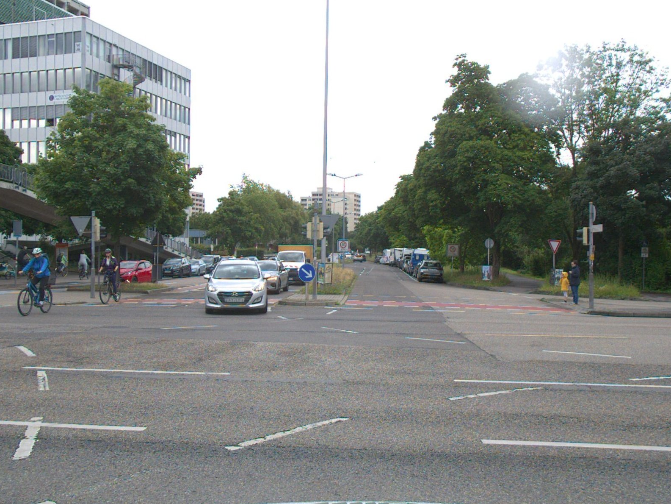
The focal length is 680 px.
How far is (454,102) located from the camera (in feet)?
149

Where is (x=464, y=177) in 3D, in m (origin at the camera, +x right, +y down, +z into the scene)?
(8.18, -4.50, 43.48)

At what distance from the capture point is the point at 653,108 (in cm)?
4268

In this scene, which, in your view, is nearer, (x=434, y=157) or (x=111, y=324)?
(x=111, y=324)

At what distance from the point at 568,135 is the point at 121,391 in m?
43.8

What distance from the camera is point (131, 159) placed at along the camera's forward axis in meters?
29.0

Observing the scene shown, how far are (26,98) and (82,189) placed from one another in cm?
5634

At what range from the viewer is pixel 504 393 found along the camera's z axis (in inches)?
290

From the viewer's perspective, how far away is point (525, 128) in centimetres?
4416

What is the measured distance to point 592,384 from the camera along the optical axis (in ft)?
26.5

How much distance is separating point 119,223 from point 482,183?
74.0 ft

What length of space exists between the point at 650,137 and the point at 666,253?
6453 mm

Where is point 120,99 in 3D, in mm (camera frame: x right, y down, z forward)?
(-9829, -6628, 31186)

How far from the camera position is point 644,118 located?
41.8m

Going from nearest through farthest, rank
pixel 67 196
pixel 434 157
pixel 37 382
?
1. pixel 37 382
2. pixel 67 196
3. pixel 434 157

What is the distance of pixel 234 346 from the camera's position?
11.2m

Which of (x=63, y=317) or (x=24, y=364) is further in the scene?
(x=63, y=317)

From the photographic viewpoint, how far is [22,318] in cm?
1731

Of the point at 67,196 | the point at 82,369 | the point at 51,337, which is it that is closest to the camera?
the point at 82,369

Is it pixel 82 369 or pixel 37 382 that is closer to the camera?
pixel 37 382

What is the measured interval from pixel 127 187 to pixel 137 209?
1182mm

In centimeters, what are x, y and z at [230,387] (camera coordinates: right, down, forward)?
(-119, 145, 771)

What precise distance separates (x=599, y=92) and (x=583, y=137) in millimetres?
4468
